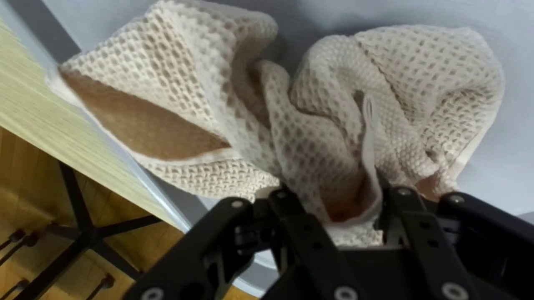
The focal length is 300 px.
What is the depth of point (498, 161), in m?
0.168
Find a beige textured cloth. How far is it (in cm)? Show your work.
Position in the image: (388, 102)
Endpoints: (71, 102), (478, 143)
Apparent size = √((478 - 71)² + (143 - 102)²) = 409 px
Physical size ≈ 20.2 cm
Depth = focal length · physical size / apparent size = 300 · 20.2 / 409 = 14.8 cm
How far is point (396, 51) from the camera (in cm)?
13.2
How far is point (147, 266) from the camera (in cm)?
154.5
